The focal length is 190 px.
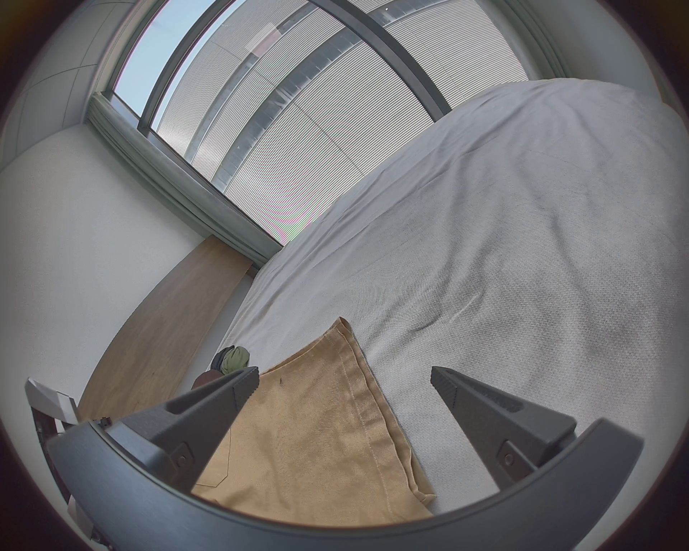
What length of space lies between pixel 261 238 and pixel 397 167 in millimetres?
1020

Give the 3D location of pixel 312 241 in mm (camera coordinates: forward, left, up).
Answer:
(761, 130, 143)

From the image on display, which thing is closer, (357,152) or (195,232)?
(357,152)

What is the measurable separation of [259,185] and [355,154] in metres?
0.664

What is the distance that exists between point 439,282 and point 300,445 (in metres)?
0.259

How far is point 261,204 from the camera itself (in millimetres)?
1194

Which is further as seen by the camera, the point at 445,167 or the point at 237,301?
the point at 237,301

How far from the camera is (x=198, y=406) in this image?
4.5 centimetres

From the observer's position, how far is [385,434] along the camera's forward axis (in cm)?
12.9

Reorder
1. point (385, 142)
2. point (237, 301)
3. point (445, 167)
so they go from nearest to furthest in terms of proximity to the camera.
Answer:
point (445, 167)
point (385, 142)
point (237, 301)

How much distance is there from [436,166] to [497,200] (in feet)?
0.827

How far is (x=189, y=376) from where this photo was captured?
26.99 inches

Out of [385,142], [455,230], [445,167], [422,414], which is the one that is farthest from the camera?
[385,142]

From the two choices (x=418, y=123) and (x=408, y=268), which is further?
(x=418, y=123)

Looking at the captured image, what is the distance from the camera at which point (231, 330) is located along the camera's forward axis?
2.681 feet

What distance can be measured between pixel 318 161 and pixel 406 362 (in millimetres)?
1196

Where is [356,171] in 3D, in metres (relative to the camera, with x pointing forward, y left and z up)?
(1.072, -0.077, 0.652)

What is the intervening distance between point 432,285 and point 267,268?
1161 mm

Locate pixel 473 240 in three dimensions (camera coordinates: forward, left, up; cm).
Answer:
(18.8, -15.1, 4.0)

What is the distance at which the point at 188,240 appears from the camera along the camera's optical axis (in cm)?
111.4

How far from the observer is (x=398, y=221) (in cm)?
34.5

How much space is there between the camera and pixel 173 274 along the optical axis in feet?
2.815

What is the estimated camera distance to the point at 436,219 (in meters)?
0.264
